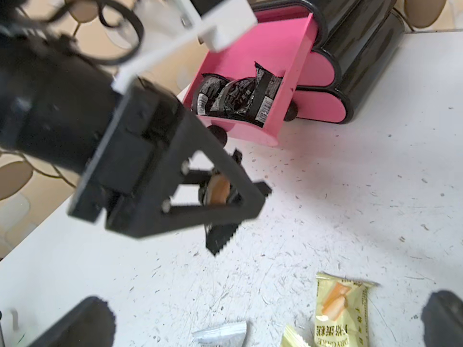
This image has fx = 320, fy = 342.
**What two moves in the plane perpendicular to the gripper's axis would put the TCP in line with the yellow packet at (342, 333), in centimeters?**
Right: 7 cm / down: 17 cm.

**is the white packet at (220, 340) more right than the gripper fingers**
No.

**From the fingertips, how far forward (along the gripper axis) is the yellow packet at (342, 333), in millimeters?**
106 mm.

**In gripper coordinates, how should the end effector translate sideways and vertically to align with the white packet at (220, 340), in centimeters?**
Left: 4 cm / down: 23 cm.

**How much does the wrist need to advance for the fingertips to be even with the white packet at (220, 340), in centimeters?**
14 cm.

